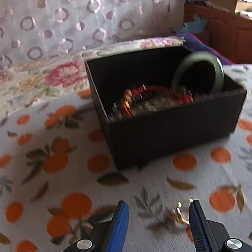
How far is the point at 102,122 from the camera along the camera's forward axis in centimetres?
18.3

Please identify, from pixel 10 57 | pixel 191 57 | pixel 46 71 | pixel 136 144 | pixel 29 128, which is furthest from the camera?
pixel 10 57

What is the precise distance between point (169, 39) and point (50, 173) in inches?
53.68

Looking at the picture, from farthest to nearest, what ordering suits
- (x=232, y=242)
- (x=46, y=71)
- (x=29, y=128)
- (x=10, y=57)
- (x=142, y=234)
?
(x=10, y=57) > (x=46, y=71) > (x=29, y=128) > (x=142, y=234) > (x=232, y=242)

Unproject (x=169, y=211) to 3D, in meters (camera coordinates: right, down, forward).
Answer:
(0.031, 0.064, 0.139)

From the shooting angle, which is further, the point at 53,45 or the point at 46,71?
the point at 53,45

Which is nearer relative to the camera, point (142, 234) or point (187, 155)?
point (142, 234)

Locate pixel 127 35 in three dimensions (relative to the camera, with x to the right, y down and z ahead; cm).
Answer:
(-1.5, -95.5, 196.7)

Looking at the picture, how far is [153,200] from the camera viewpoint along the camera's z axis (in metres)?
0.148

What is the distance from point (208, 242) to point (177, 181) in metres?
0.090

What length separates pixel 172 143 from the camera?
168 millimetres

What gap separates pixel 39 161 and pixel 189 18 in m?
2.231

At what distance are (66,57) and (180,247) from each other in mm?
1291

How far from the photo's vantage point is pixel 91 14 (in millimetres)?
1742

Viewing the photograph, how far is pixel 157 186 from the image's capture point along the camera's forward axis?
15.7 cm

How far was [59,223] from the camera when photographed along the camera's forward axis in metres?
0.140

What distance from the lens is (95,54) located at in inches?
46.21

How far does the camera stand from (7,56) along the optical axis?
167.3 centimetres

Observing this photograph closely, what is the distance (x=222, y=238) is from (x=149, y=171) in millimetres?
102

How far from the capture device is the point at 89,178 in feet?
0.559

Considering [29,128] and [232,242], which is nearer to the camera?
[232,242]

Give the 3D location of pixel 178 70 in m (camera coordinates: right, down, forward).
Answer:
(0.059, -0.067, 0.229)

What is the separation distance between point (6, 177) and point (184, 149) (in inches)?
7.28
